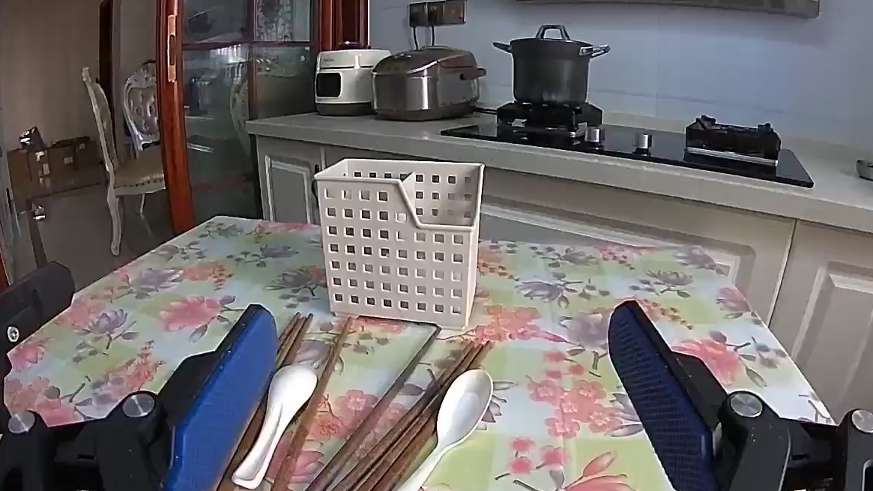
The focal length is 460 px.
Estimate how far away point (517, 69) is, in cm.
110.0
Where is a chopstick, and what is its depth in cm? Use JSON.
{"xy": [375, 414], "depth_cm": 30.9}
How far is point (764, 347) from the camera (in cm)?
36.5
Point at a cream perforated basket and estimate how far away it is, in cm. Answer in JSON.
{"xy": [400, 222], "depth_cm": 41.2}
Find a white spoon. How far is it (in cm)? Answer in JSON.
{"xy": [467, 401], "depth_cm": 31.5}
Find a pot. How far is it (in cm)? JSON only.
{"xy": [550, 66], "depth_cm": 103.4}
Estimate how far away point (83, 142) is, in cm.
448.5
